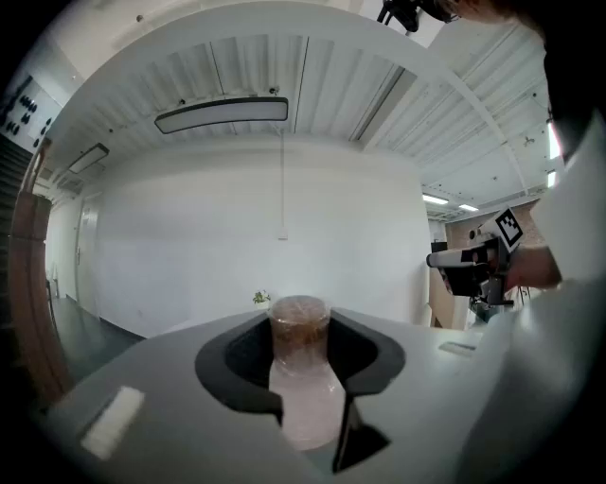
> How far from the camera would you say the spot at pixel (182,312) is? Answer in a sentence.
Seen from the camera, the spot at pixel (182,312) lies at a depth of 110.3 cm.
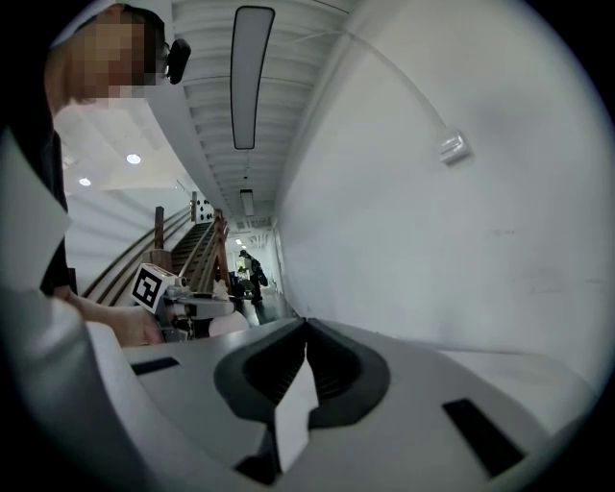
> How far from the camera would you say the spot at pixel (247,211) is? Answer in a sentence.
Seen from the camera, the spot at pixel (247,211) lies at a depth of 302.6 cm.
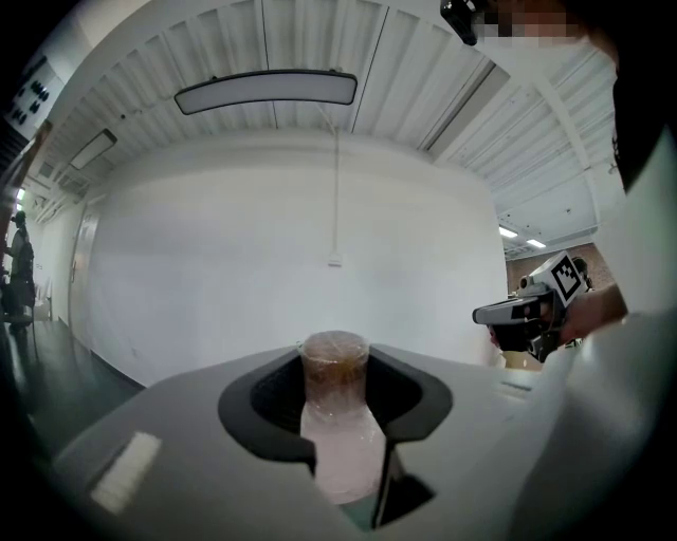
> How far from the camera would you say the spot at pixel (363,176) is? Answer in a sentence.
Seen from the camera, the spot at pixel (363,176) lies at a depth of 122.6 cm.
